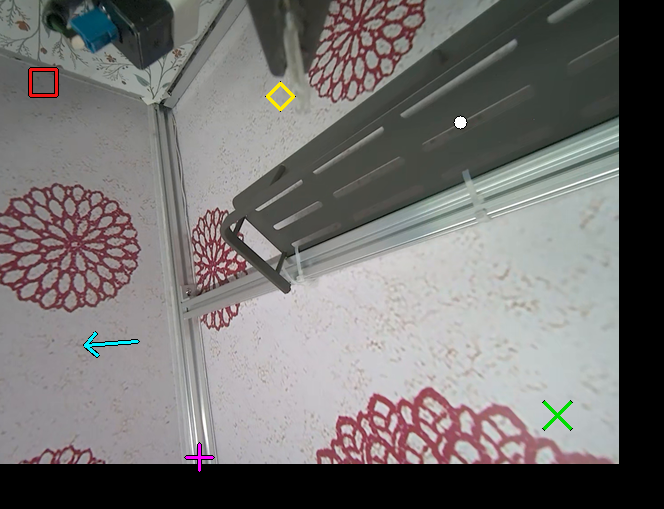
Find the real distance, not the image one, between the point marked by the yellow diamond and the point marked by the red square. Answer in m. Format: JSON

{"result_m": 0.467}

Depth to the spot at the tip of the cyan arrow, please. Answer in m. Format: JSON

{"result_m": 0.442}

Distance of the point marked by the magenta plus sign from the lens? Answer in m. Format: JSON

{"result_m": 0.455}

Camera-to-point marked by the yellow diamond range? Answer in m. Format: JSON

{"result_m": 0.425}

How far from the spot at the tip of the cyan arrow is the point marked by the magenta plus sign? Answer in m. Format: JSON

{"result_m": 0.243}

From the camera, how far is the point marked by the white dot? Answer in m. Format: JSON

{"result_m": 0.211}

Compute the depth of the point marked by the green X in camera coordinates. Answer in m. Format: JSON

{"result_m": 0.228}

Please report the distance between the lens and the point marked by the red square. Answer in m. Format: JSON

{"result_m": 0.512}

